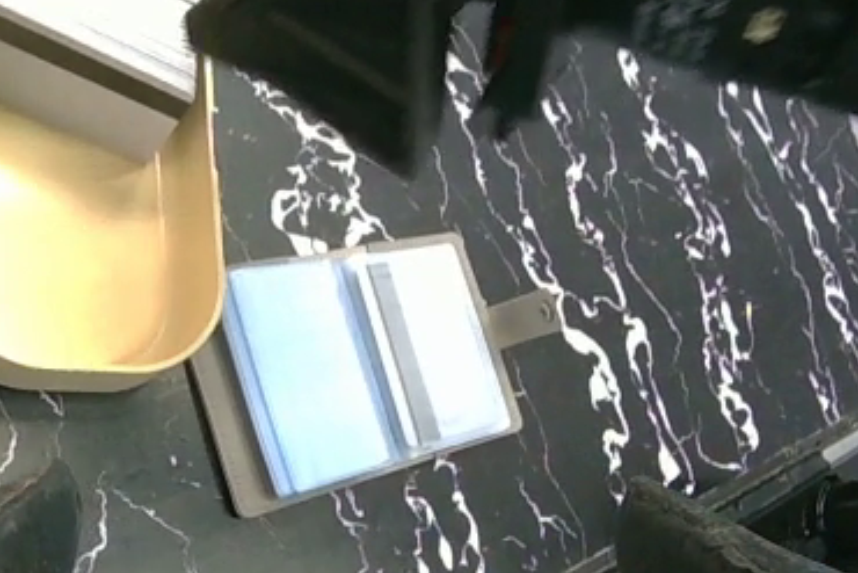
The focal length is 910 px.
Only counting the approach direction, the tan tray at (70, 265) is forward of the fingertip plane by 17.4 centimetres.
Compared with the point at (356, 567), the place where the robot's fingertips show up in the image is higher.
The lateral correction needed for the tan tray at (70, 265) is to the left.
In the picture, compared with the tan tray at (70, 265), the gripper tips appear lower.
